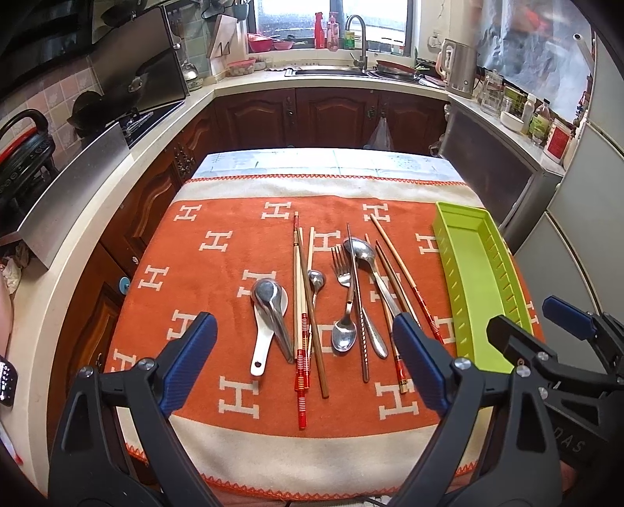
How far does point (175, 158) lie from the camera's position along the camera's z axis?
60.6 centimetres

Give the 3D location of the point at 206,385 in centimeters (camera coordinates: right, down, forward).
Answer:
(-11.5, 16.1, 22.7)

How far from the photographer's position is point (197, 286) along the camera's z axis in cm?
31.6

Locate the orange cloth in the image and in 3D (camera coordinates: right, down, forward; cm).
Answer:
(218, 273), at (-12.6, 3.9, 33.2)

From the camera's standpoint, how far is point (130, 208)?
1.368ft

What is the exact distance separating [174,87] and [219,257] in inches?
32.86

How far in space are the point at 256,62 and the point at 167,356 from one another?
1483 millimetres

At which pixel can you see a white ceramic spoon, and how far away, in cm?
[263,343], 24.8 cm

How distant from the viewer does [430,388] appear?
0.225 ft

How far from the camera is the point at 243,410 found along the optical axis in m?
0.211

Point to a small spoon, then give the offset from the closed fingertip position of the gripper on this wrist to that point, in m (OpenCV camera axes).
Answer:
(316,279), offset (0.015, 0.009, 0.186)

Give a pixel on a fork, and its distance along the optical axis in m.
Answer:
[341, 266], 0.334 m

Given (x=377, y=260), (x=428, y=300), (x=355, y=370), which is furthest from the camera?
(x=377, y=260)

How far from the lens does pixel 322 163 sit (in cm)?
52.5

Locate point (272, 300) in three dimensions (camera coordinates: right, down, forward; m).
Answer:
(-0.039, 0.065, 0.278)

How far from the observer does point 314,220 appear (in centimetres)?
39.6

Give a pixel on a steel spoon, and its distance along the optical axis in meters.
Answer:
(269, 300), 0.278 meters

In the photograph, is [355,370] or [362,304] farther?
[362,304]

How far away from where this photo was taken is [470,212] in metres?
0.356

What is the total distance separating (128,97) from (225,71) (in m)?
0.716

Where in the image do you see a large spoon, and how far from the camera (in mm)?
(364, 256), 328 mm

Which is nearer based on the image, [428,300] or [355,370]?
[355,370]

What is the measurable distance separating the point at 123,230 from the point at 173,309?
249mm
